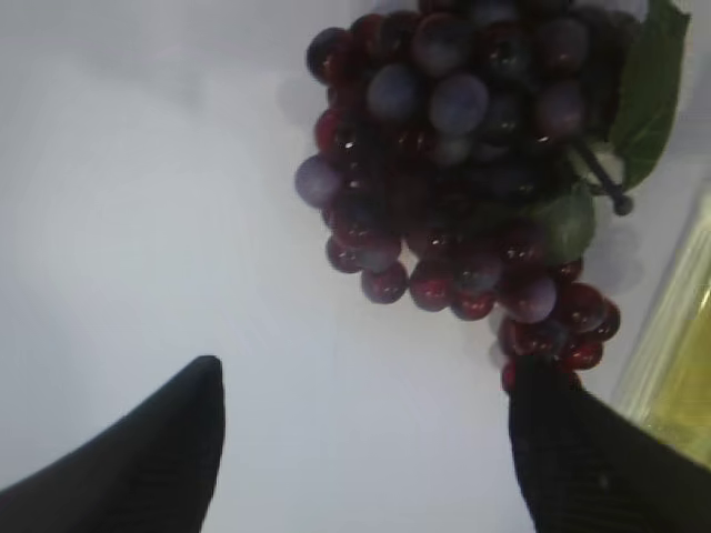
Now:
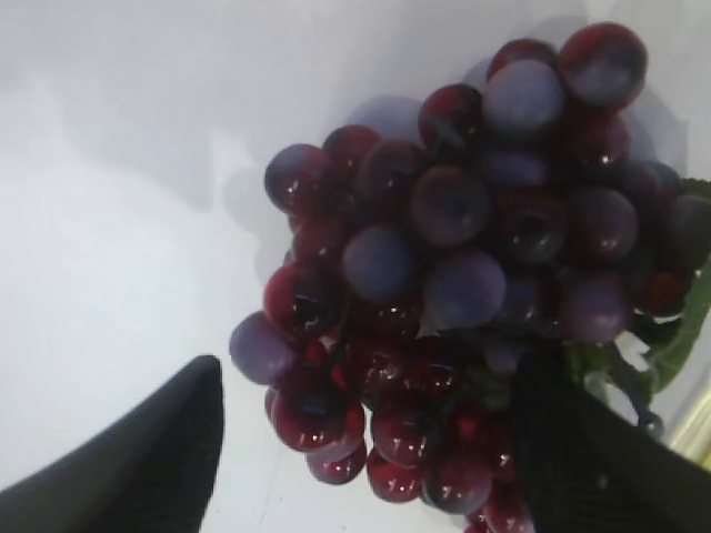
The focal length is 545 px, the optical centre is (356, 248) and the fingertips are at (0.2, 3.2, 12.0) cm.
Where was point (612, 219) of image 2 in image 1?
[566, 37]
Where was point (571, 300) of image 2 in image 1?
[541, 104]
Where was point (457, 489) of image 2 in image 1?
[473, 272]
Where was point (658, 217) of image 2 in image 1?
[613, 44]
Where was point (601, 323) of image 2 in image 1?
[567, 120]
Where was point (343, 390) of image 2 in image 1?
[381, 206]
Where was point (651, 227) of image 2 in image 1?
[608, 51]
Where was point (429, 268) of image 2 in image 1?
[431, 92]
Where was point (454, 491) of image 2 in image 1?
[472, 274]
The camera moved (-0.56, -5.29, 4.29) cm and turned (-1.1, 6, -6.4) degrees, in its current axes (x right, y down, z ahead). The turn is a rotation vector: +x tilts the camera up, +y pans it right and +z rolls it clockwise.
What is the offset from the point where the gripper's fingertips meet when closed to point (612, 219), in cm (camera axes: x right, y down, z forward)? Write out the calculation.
Match in image 1: (566, 37)
Lens distortion: small
With the camera's turn undone = (566, 37) rotated by (1.1, -6, 6.4) degrees = (526, 54)
Disparity in y = 54 - 219 = -165 px
Pixels from centre = 54 - 248 = -194 px
Depth = (focal length * move down - pixels from centre * move ahead) / disparity = (545 * (-5.29) - (-194) * 4.29) / (-165) = (-2883.05 - (-832.26)) / (-165) = -2050.79 / (-165) = 12.4 cm
Right of the camera = (x - centre x) * depth / focal length = (612 - 356) * 12.4 / 545 = 5.8 cm
Down from the camera = (y - centre y) * depth / focal length = (219 - 248) * 12.4 / 545 = -0.7 cm
From the fingertips = (right, down, depth) - fingertips = (5.8, -0.7, 12.4) - (0.2, 3.2, 12.0) = (5.6, -3.9, 0.4) cm
Between the fingers? no
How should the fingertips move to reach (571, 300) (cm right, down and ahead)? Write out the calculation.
Match in image 1: (541, 104)
Lens distortion: small
With the camera's turn undone = (541, 104) rotated by (1.1, -6, 6.4) degrees = (495, 115)
Disparity in y = 115 - 300 = -185 px
Pixels from centre = 115 - 248 = -133 px
Depth = (focal length * move down - pixels from centre * move ahead) / disparity = (545 * (-5.29) - (-133) * 4.29) / (-185) = (-2883.05 - (-570.57)) / (-185) = -2312.48 / (-185) = 12.5 cm
Right of the camera = (x - centre x) * depth / focal length = (571 - 356) * 12.5 / 545 = 4.9 cm
Down from the camera = (y - centre y) * depth / focal length = (300 - 248) * 12.5 / 545 = 1.2 cm
From the fingertips = (right, down, depth) - fingertips = (4.9, 1.2, 12.5) - (0.2, 3.2, 12.0) = (4.7, -2.0, 0.5) cm
Between the fingers? maybe
